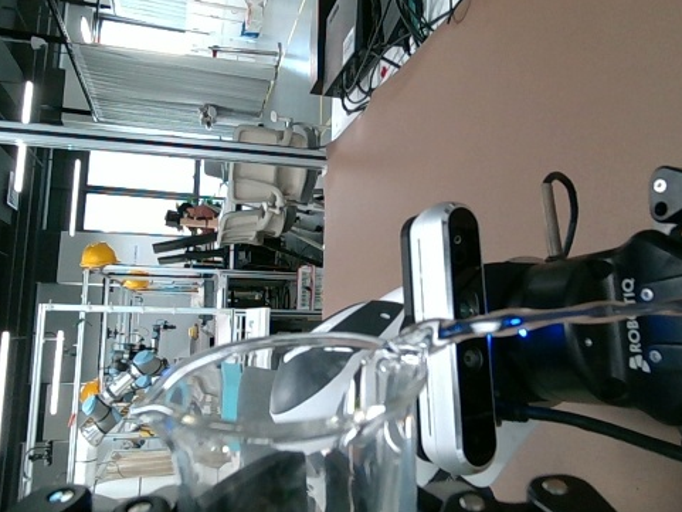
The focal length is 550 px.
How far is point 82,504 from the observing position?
102 millimetres

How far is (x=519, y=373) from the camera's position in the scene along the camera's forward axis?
0.741 ft

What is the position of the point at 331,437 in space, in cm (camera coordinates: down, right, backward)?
(3.6, -0.2, -10.9)

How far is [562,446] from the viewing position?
49.0 cm

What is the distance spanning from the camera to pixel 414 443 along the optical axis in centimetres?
11.8

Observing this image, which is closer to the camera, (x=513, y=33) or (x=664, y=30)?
(x=664, y=30)

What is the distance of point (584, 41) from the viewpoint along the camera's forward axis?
0.480 metres

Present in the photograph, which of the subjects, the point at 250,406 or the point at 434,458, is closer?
the point at 250,406

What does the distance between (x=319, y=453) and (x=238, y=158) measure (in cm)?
123.4

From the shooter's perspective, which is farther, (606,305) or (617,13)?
(617,13)

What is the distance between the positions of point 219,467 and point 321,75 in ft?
4.057

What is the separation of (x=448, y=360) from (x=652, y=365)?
7.1 centimetres

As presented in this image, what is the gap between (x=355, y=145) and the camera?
1123mm

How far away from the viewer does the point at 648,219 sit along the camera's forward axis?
15.96 inches

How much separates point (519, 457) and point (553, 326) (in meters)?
0.394

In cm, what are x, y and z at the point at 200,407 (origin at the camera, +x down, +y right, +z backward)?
(3.4, -3.2, -12.6)

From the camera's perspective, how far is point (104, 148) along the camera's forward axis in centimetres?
119.5
